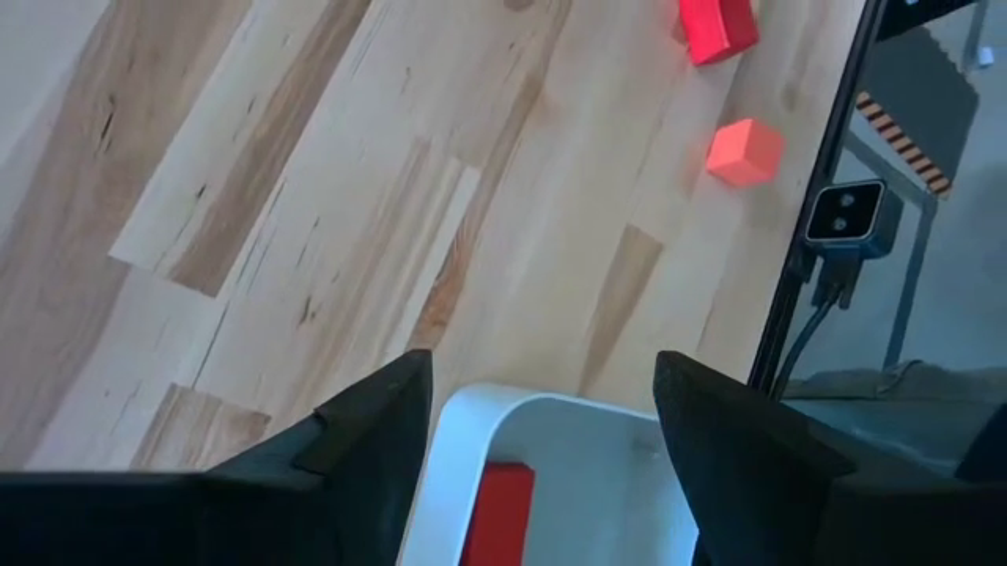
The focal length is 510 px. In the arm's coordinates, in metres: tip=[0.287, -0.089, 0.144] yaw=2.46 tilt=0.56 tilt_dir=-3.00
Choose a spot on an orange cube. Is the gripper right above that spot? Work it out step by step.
Orange cube: at (746, 150)
Spot straight below the gripper: (403, 340)
Error right in the picture ≈ 0.202 m
Error up in the picture ≈ 0.114 m
Picture right, in the arm's axes = (cos(yaw), sin(yaw)) = (cos(2.46), sin(2.46)) = (-0.777, 0.630)
Picture up, in the arm's axes = (-sin(yaw), cos(yaw)) = (-0.630, -0.777)
Move = error right × picture right + error up × picture up = 0.202 × (-0.777, 0.630) + 0.114 × (-0.630, -0.777) = (-0.229, 0.039) m
Goal = tip + move = (0.287, -0.089) + (-0.229, 0.039) = (0.058, -0.050) m
Distance to move = √((-0.229)² + 0.039²) = 0.232 m
Lined up (within 0.02 m)? 0.232 ≥ 0.02, so no
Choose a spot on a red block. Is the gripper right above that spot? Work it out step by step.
Red block: at (732, 38)
Spot straight below the gripper: (403, 340)
Error right in the picture ≈ 0.192 m
Error up in the picture ≈ 0.183 m
Picture right, in the arm's axes = (cos(yaw), sin(yaw)) = (cos(2.46), sin(2.46)) = (-0.777, 0.630)
Picture up, in the arm's axes = (-sin(yaw), cos(yaw)) = (-0.630, -0.777)
Move = error right × picture right + error up × picture up = 0.192 × (-0.777, 0.630) + 0.183 × (-0.630, -0.777) = (-0.264, -0.021) m
Goal = tip + move = (0.287, -0.089) + (-0.264, -0.021) = (0.023, -0.110) m
Distance to move = √((-0.264)² + (-0.021)²) = 0.265 m
Lined up (within 0.02 m)? 0.265 ≥ 0.02, so no
